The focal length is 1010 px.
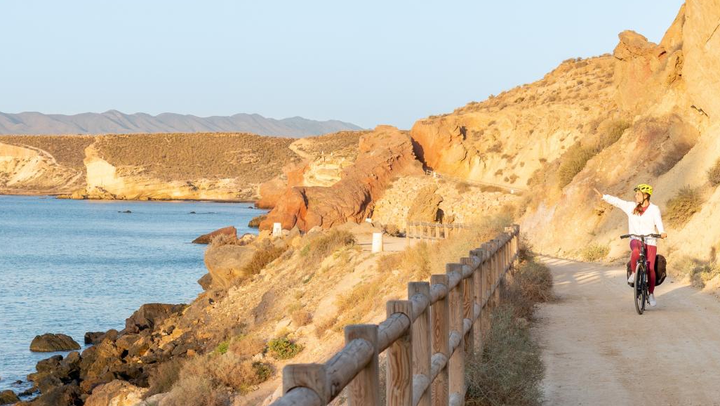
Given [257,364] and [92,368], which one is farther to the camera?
[92,368]

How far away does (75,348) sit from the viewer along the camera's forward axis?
32.3 m

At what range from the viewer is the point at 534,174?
58.1m

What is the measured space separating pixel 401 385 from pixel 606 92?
65421 millimetres

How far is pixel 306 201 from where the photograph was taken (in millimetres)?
58555

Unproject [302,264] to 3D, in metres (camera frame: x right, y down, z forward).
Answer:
(-2.00, 2.14, 35.80)

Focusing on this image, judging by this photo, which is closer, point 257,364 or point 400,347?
point 400,347

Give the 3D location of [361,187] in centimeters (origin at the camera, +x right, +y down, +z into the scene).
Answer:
(8, -93, 5938)

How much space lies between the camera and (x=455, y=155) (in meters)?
68.5

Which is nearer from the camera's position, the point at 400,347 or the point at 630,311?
the point at 400,347

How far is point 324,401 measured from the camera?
13.4 feet

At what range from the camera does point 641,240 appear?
16.4 m

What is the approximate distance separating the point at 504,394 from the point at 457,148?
59.8 m

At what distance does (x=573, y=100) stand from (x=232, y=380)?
182 ft

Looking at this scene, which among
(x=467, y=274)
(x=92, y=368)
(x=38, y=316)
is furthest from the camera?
(x=38, y=316)

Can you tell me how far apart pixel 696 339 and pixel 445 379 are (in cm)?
654

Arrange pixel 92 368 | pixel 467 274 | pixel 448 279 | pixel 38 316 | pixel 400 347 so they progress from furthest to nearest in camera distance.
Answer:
pixel 38 316 > pixel 92 368 > pixel 467 274 > pixel 448 279 > pixel 400 347

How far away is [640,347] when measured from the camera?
13174 mm

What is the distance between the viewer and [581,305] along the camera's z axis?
59.9 ft

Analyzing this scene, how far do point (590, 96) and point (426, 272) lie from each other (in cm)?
4909

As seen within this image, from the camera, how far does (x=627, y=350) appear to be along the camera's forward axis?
1298 centimetres

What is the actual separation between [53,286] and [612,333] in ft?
131

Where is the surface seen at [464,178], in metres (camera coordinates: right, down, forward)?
(6.99, -1.62, 67.33)
